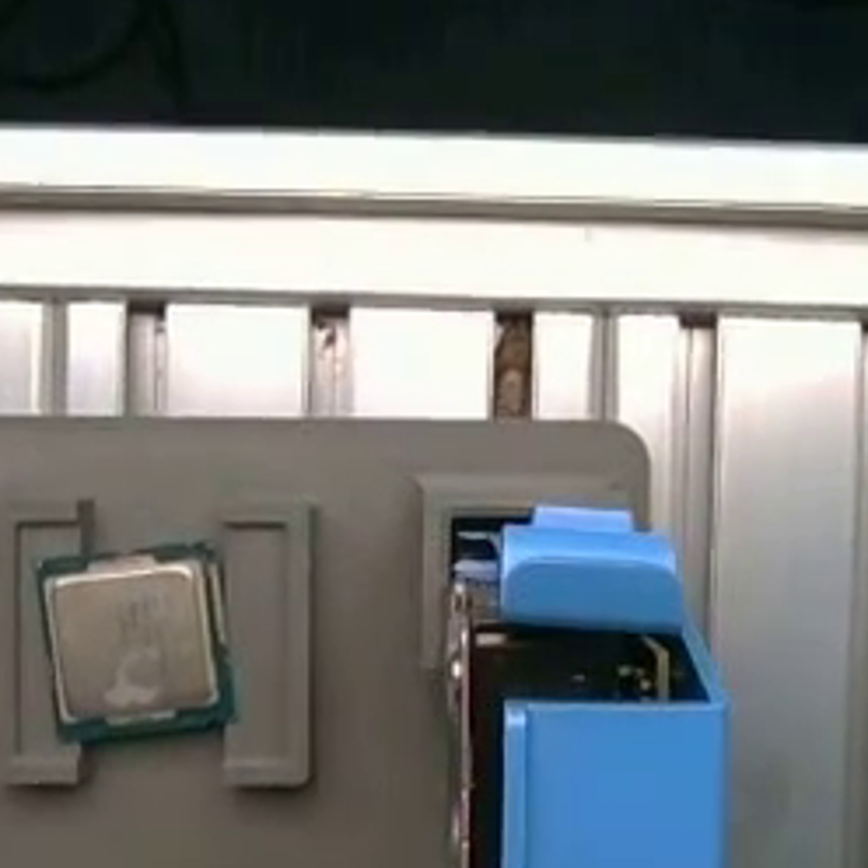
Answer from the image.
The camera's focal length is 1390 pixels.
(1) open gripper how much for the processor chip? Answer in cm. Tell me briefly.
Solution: Probably around 3.5 centimeters.
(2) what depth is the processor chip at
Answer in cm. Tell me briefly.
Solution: Around 28.1 centimeters.
